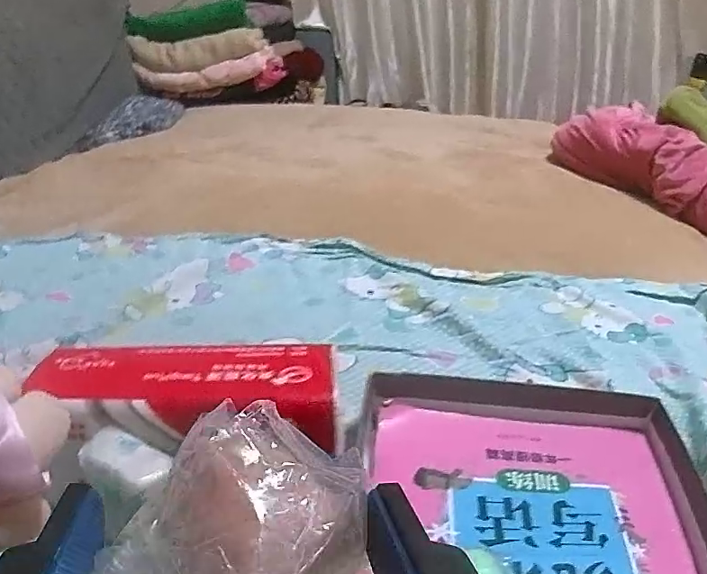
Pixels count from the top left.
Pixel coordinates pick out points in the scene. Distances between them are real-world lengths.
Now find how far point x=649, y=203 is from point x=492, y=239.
483 millimeters
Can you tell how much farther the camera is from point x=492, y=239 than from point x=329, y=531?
626 millimeters
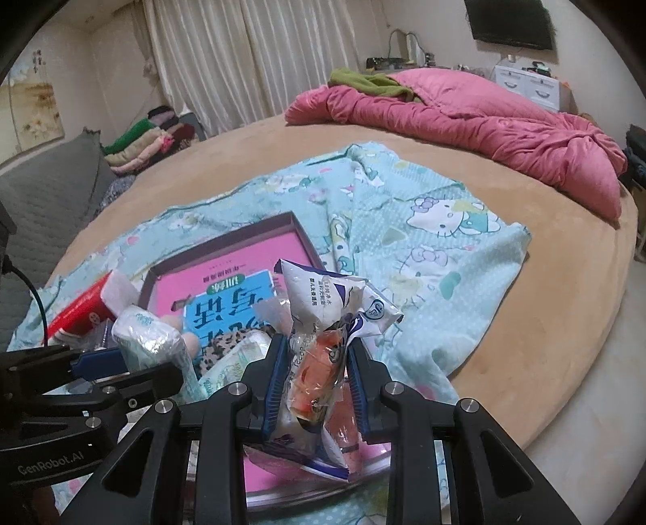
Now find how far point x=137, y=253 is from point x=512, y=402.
641 millimeters
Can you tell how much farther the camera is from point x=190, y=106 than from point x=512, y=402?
1778 millimeters
